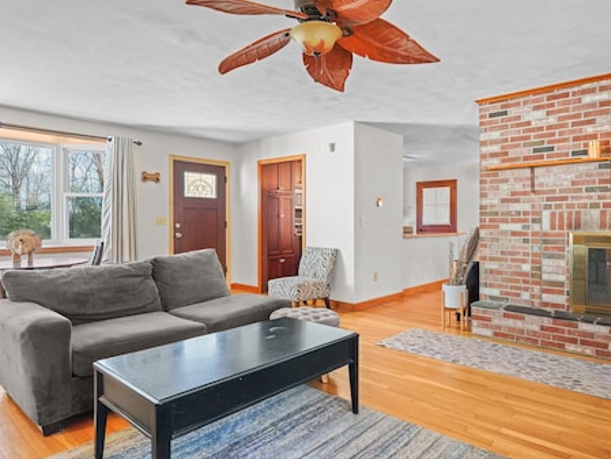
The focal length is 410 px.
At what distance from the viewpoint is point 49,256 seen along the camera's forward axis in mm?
5066

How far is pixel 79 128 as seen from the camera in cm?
516

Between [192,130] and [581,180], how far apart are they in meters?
4.57

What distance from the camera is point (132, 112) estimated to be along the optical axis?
15.5 ft

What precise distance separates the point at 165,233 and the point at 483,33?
4787 mm

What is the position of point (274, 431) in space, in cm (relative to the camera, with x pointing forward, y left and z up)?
(228, 16, -108)

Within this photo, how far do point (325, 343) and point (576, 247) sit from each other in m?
2.55

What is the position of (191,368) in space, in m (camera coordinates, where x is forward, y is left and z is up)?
(1.93, 0.51, -0.62)

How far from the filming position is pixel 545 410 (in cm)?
240

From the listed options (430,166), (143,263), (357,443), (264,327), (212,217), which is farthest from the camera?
(430,166)

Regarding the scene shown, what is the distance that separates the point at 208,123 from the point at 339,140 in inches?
64.4

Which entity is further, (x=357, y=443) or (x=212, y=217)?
(x=212, y=217)

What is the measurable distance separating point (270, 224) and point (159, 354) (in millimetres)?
4251

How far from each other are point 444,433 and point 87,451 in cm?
180

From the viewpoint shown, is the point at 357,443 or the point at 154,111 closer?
the point at 357,443

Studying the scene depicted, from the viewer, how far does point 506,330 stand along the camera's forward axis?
371 centimetres

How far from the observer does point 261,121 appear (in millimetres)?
5039

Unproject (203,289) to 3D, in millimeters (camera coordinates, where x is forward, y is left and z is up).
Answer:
(3631, 860, -505)

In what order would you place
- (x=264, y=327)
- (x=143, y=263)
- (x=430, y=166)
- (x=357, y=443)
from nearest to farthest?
(x=357, y=443) < (x=264, y=327) < (x=143, y=263) < (x=430, y=166)

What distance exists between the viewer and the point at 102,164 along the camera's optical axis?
18.3 feet

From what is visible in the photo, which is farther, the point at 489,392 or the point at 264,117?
the point at 264,117

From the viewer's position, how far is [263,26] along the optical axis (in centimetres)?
249

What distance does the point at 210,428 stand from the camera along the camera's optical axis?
2.33 metres
